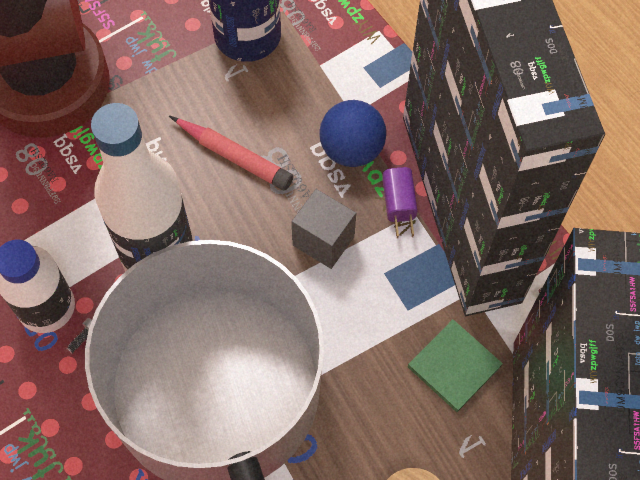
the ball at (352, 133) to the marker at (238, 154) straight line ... 103 mm
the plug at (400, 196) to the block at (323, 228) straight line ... 80 mm
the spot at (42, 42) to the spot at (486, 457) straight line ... 472 mm
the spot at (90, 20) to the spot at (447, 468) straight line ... 515 mm
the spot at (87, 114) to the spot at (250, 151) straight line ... 147 mm
